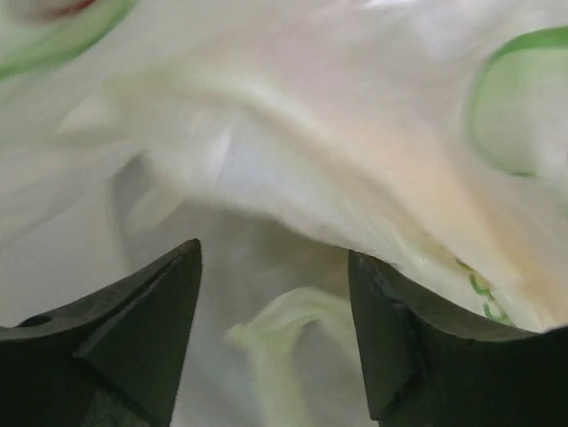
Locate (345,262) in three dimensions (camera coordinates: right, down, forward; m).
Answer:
(0.035, 0.028, 0.229)

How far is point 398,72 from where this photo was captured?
227 mm

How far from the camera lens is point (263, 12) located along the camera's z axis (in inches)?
8.60

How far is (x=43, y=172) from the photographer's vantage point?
0.218m

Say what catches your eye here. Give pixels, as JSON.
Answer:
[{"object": "twisted pale green strand", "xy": [274, 347]}]

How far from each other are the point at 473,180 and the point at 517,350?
21.2cm

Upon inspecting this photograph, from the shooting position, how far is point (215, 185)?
0.219m

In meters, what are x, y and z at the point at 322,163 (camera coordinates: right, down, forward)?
(0.021, -0.027, 0.215)

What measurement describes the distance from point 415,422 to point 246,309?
0.529ft

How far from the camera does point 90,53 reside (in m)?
0.215

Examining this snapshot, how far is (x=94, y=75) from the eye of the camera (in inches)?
8.49

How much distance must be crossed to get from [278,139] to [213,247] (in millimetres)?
71

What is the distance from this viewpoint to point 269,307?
22.8 centimetres

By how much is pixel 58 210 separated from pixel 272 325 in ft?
0.445

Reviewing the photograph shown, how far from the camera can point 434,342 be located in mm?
64
